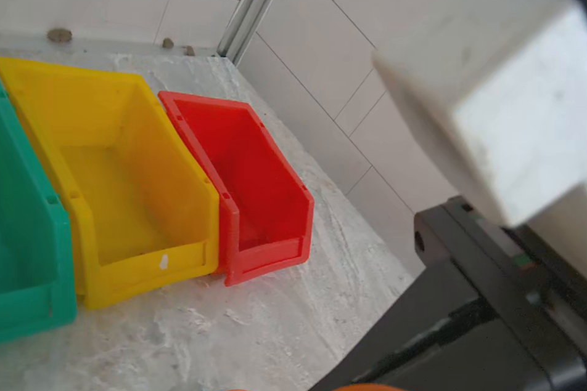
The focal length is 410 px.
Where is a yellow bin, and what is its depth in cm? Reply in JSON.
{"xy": [129, 180], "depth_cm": 40.3}
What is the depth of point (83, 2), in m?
0.476
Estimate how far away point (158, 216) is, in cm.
39.5
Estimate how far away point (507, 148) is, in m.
0.058
